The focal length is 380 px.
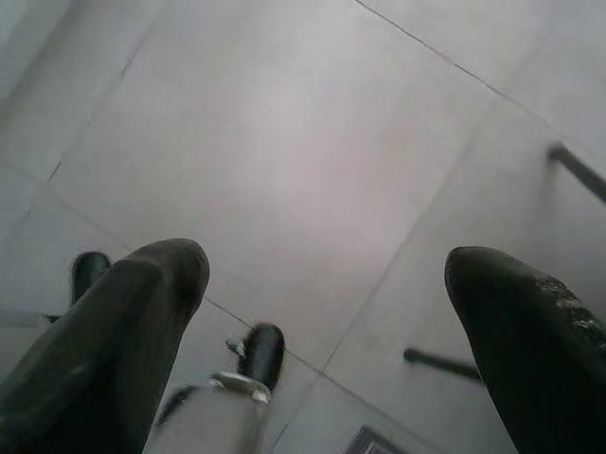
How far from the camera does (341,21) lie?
2.140 feet

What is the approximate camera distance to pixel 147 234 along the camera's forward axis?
25.54 inches

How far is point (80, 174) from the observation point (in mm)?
659

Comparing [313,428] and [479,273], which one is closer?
[479,273]

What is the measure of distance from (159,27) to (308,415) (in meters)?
0.705

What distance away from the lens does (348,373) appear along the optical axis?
632 millimetres

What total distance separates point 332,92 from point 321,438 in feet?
1.897

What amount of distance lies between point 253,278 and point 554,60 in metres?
0.633

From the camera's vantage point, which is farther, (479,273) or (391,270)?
(391,270)

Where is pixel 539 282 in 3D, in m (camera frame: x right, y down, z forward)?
(0.045, 0.011, 0.072)

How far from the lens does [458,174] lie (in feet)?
2.117

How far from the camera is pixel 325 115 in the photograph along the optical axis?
2.113ft

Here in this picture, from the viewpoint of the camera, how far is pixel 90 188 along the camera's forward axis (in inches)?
25.88

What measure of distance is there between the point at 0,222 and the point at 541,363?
84.0cm

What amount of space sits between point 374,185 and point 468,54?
0.280 meters

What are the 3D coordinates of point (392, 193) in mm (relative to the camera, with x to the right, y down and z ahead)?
(149, -49, 642)

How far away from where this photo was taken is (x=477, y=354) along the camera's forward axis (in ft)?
0.289

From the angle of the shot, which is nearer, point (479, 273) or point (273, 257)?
point (479, 273)

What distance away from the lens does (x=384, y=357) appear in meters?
0.631

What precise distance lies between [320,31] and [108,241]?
1.670 feet

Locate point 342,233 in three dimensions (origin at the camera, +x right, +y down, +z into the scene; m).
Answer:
(0.064, 0.017, 0.636)
